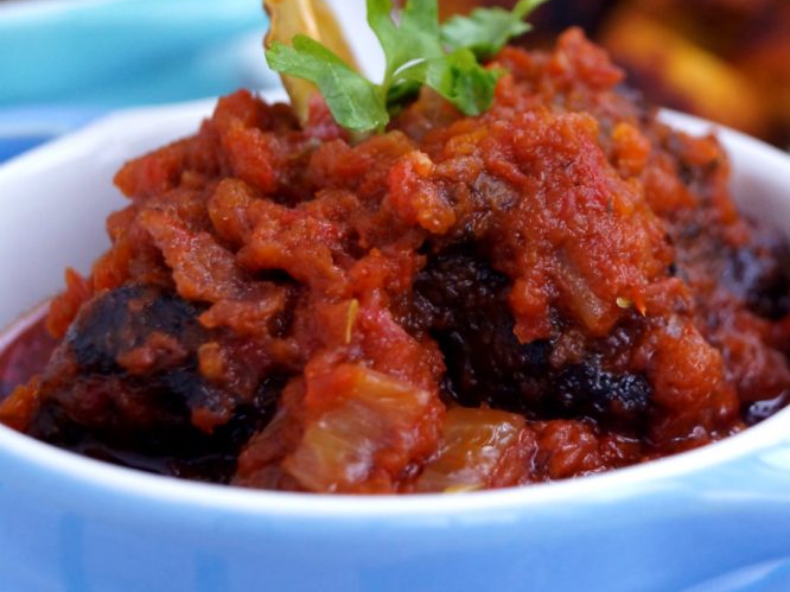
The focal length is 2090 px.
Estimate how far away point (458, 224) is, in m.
0.23
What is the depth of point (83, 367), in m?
0.23
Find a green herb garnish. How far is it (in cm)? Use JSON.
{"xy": [409, 56], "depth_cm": 24.5}
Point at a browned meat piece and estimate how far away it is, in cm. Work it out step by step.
Position in the image: (144, 388)
Endpoints: (61, 345), (243, 441)
Size in pixels = sqrt((243 - 61)^2 + (441 - 345)^2) = 206 px
Actual size: about 2.2 cm
Distance = focal length * actual size / size in pixels = 2090 * 2.2 / 206 = 22.3 cm
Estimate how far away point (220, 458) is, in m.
0.23
